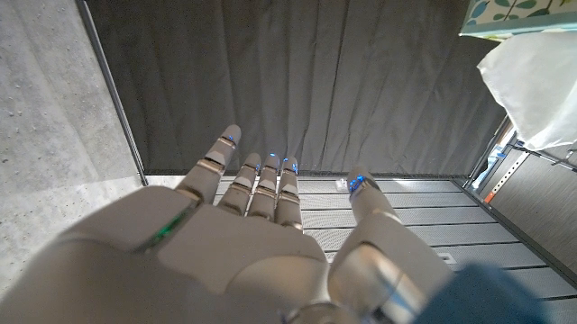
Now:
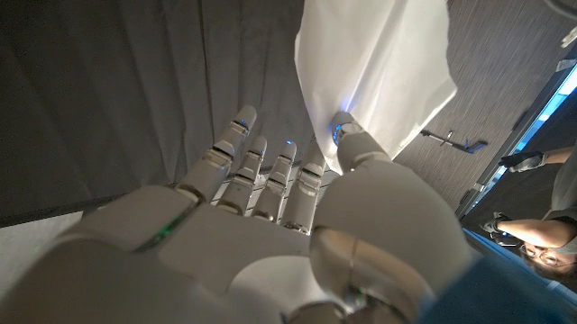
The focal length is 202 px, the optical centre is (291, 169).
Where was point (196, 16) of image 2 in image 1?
[337, 42]
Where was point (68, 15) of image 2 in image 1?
[261, 46]
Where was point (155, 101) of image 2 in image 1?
[293, 105]
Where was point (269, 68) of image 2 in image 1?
[387, 84]
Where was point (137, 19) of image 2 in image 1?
[298, 46]
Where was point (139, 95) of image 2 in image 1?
[284, 100]
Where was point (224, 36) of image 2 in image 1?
[355, 56]
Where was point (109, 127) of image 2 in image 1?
[261, 120]
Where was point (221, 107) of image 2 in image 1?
[338, 114]
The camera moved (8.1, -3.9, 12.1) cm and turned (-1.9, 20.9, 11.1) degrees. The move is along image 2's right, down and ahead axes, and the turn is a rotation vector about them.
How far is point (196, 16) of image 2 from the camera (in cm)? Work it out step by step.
Match in image 1: (337, 42)
Lens distortion: small, but non-square pixels can throw off triangulation
Depth ≈ 52.7 cm
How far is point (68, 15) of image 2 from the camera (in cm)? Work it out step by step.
Match in image 1: (261, 46)
Lens distortion: small, but non-square pixels can throw off triangulation
Depth ≈ 42.3 cm
